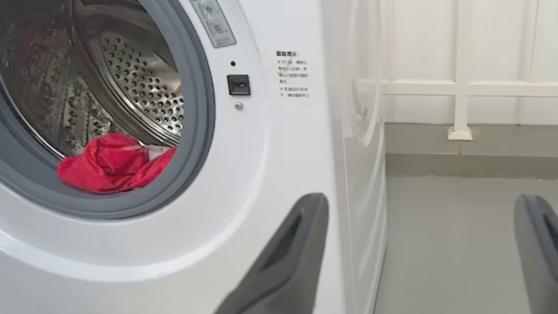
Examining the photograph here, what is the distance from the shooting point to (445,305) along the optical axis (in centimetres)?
76.7

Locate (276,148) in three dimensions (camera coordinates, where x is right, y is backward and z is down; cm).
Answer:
(-0.1, -49.0, -0.9)

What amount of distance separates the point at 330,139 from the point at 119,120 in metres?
0.581

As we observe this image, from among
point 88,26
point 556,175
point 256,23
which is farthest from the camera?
point 556,175

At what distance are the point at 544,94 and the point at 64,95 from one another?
1.052 meters

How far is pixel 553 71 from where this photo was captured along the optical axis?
1123 mm

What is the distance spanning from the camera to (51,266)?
0.659 m

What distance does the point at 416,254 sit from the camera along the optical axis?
0.901m

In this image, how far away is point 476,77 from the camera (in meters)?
1.191

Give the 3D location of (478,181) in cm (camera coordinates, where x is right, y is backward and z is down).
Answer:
(49.9, -111.5, 6.5)

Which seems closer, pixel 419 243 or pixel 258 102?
pixel 258 102

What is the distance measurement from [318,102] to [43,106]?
55.2 centimetres

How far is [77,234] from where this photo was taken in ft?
2.116

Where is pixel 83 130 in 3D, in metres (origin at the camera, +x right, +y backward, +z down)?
(-0.315, -0.884, -0.047)

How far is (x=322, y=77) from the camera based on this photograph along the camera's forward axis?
44.6 centimetres

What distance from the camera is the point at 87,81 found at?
0.926m

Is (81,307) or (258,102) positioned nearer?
(258,102)

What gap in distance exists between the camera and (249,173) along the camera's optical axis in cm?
53.1

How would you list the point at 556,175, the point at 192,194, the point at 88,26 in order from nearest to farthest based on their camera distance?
the point at 192,194, the point at 88,26, the point at 556,175

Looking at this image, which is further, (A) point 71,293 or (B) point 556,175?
(B) point 556,175

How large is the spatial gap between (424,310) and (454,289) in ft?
0.254

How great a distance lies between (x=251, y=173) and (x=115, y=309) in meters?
0.267

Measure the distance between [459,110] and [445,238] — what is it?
40.2 centimetres
